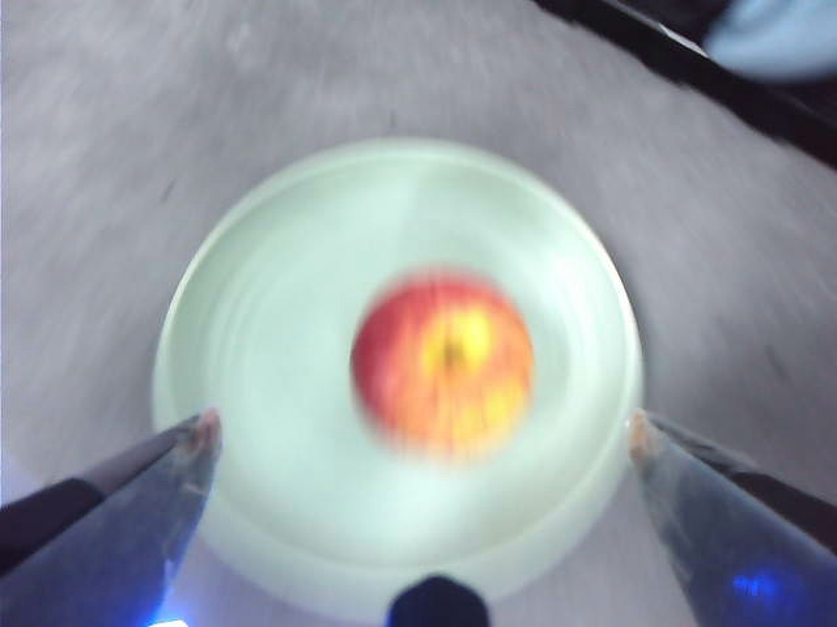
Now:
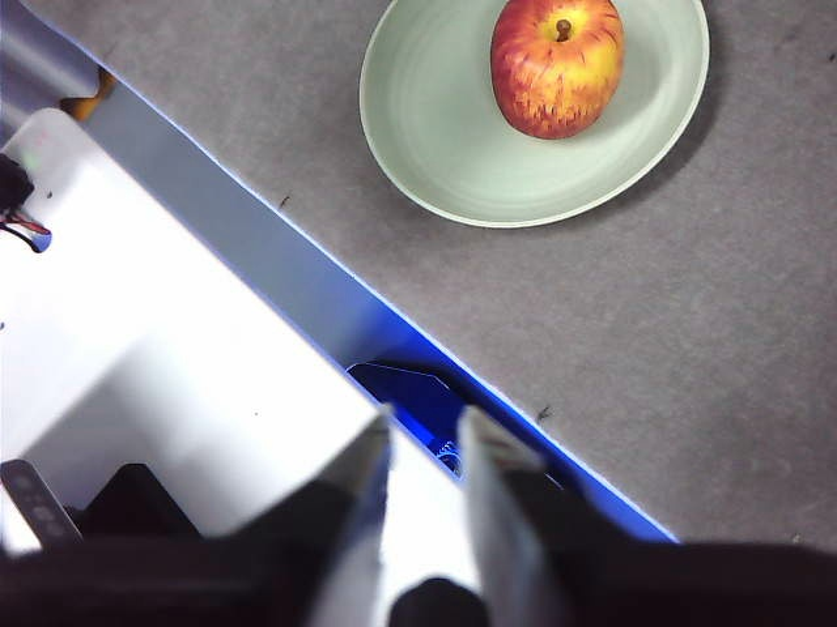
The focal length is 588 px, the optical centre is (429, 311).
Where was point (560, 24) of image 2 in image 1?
[450, 350]
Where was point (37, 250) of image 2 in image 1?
out of view
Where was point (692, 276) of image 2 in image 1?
out of view
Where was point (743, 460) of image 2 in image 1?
out of view
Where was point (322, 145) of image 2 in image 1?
[102, 419]
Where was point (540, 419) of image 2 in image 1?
out of view
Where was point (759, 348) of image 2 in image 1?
out of view
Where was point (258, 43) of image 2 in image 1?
[17, 247]
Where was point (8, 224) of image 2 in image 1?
out of view
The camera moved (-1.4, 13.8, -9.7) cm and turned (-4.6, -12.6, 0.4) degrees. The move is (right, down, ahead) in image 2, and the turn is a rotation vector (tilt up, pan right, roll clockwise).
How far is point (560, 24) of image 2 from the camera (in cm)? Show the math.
Match in image 1: (450, 350)
Lens distortion: small
With the camera's turn undone = (450, 350) rotated by (4.6, 12.6, -0.4) degrees = (583, 302)
Shift in y = 302 - 24 = 278 px
Pixels from centre = 302 - 311 = -9 px
Depth = (focal length × move down - pixels from centre × move ahead) / shift = (588 × 13.8 - (-9) × (-9.7)) / 278 = (8114.4 - 87.3) / 278 = 8027.1 / 278 = 28.9 cm
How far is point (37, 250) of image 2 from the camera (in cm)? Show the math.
Match in image 1: out of view, so can't triangulate
Estimated depth ≈ 44.9 cm
